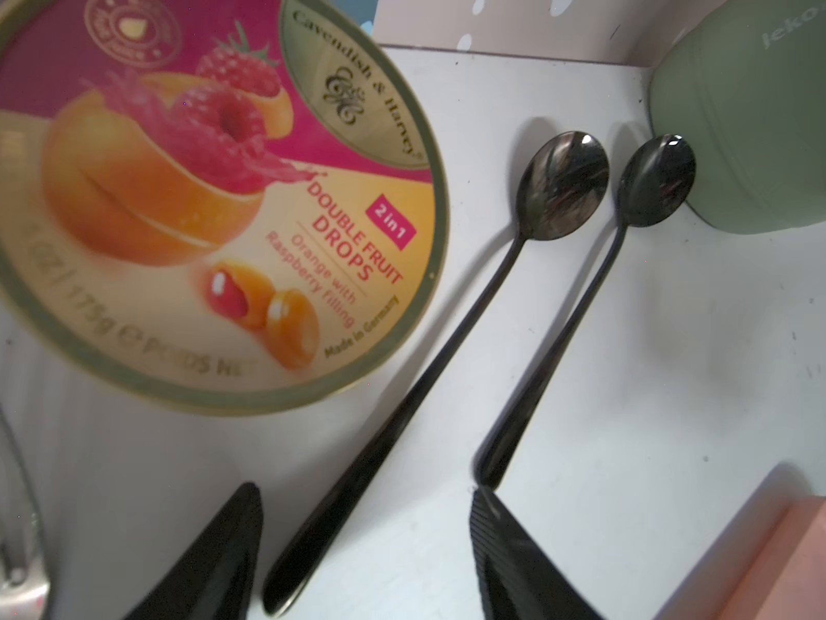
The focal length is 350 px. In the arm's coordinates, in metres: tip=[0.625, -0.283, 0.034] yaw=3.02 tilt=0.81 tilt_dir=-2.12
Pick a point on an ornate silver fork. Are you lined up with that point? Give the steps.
Ornate silver fork: at (4, 590)
Spot straight below the gripper: (352, 489)
Gap right in the picture ≈ -0.080 m
Gap up in the picture ≈ -0.013 m
Picture right, in the arm's axes = (cos(yaw), sin(yaw)) = (cos(3.02), sin(3.02)) = (-0.993, 0.121)
Picture up, in the arm's axes = (-sin(yaw), cos(yaw)) = (-0.121, -0.993)
Move = gap right × picture right + gap up × picture up = -0.080 × (-0.993, 0.121) + (-0.013) × (-0.121, -0.993) = (0.081, 0.003) m
New position = tip + move = (0.625, -0.283) + (0.081, 0.003) = (0.706, -0.280) m
Distance to move = √(0.081² + 0.003²) = 0.081 m
Lined up (within 0.02 m)? 0.081 ≥ 0.02, so no
